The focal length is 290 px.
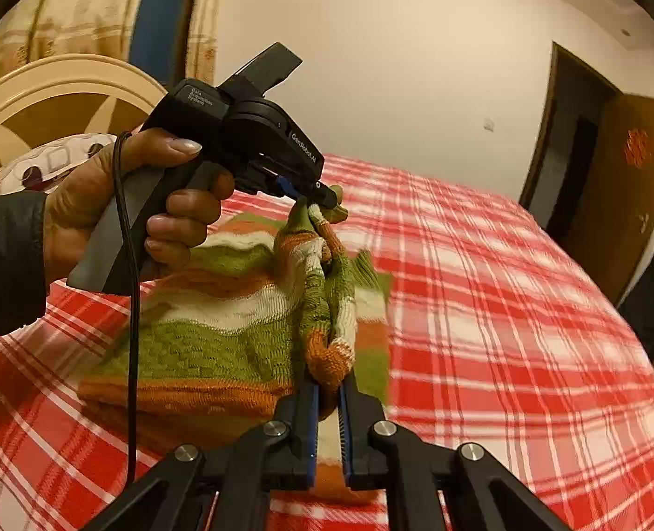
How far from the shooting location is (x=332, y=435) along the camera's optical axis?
0.135 meters

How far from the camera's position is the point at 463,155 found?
1851 mm

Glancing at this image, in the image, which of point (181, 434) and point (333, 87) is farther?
point (333, 87)

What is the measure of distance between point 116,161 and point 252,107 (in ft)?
0.260

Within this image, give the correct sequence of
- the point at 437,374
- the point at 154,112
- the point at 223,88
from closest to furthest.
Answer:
the point at 154,112, the point at 223,88, the point at 437,374

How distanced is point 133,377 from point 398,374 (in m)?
0.195

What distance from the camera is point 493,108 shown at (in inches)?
64.45

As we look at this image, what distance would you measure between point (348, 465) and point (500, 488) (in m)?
0.041

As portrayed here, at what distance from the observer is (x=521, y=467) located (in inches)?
5.46

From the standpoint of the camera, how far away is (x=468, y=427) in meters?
0.175

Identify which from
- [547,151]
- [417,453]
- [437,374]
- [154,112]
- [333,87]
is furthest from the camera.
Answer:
[547,151]

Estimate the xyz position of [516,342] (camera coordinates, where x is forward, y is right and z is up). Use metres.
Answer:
(0.276, 0.226, -0.085)

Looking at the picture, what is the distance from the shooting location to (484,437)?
0.546ft

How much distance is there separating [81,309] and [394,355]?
1.049 ft

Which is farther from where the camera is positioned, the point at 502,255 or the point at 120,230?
the point at 502,255

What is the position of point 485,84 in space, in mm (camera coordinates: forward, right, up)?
(1559, 1150, 1378)

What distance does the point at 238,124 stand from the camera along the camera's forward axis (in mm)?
133

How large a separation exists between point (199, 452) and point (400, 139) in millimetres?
2115

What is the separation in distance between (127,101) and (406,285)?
4.917 ft

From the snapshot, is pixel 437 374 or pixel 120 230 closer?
pixel 120 230

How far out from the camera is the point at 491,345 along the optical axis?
0.268 m

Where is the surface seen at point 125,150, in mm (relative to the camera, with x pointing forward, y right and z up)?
(118, -109, 67)

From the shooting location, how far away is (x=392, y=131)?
6.042 feet
